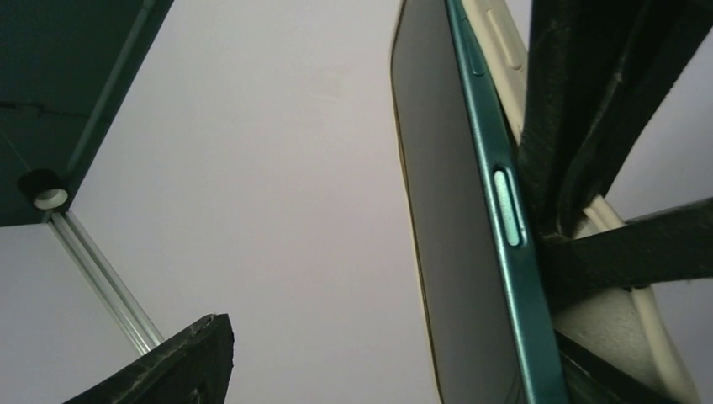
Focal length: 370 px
the phone at <493, 345> distance from viewpoint (cm)	7.8
the phone at <493, 345> horizontal offset from tool tip (cm; use signs: + is right)	+2.8
